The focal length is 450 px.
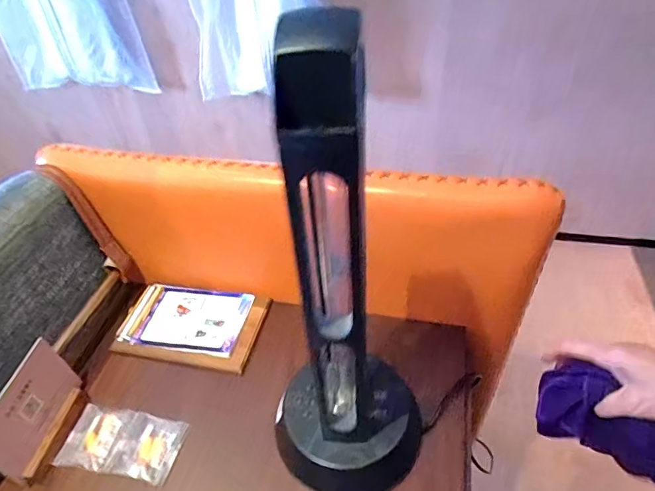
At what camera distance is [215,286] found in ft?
2.107

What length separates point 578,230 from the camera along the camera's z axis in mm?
2040

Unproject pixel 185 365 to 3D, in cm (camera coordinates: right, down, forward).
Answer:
(-17.8, 15.0, 56.7)

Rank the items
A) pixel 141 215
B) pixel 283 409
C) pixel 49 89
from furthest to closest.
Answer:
pixel 49 89, pixel 141 215, pixel 283 409

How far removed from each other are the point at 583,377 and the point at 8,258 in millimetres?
617

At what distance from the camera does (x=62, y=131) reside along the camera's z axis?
188.4cm

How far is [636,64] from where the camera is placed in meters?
1.287

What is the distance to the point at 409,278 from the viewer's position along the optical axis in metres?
0.550

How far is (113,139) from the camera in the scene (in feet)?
6.323

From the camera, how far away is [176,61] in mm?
1608

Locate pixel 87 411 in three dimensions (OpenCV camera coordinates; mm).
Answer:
(-276, 190, 519)

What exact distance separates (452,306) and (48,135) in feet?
6.384

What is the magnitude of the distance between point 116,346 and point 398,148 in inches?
57.31

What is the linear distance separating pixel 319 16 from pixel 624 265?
2.061m

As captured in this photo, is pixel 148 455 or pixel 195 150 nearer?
pixel 148 455

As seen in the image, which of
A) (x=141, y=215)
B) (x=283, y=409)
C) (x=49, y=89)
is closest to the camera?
(x=283, y=409)

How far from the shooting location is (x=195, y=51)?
1.569 meters

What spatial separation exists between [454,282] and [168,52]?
1457 millimetres

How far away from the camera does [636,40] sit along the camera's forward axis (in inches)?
46.56

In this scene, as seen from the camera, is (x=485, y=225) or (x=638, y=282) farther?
(x=638, y=282)

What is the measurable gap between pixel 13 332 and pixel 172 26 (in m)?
1.319

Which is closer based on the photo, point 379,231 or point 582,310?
point 379,231

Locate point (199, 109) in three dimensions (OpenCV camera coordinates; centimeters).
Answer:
(-49.6, -52.9, 175.4)
